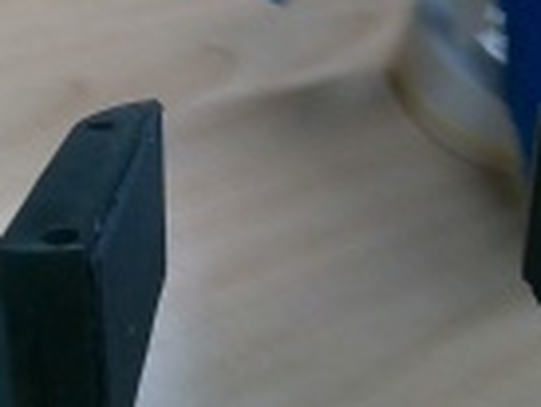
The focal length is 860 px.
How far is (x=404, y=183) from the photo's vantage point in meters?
0.221

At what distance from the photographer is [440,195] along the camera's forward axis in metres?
0.222

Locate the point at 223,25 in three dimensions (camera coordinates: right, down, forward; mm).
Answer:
(-14, -52, 245)

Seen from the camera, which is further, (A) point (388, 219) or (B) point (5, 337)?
(A) point (388, 219)

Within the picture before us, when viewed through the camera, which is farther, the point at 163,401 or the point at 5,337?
the point at 163,401

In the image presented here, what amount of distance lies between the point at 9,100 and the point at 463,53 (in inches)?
4.57

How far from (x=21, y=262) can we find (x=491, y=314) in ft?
0.493

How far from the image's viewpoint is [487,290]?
207mm

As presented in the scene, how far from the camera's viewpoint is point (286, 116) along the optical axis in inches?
8.98

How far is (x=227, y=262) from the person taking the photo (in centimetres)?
19.8

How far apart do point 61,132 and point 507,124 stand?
0.112m

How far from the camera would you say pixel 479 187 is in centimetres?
22.5

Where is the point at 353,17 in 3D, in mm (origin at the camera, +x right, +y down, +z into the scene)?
(25, -57, 257)

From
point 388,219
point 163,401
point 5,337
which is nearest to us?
point 5,337

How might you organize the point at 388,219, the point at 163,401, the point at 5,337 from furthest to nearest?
the point at 388,219, the point at 163,401, the point at 5,337

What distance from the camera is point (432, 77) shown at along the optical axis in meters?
0.223

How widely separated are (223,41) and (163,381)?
0.103 metres

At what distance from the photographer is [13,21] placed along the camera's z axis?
231 millimetres

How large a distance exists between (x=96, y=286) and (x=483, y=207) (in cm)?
16.3

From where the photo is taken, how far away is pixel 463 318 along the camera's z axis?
0.202 metres

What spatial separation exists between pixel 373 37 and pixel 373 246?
0.245ft

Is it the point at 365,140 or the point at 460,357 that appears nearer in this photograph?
the point at 460,357

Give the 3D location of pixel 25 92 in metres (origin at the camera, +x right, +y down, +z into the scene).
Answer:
(-0.063, -0.029, 0.217)
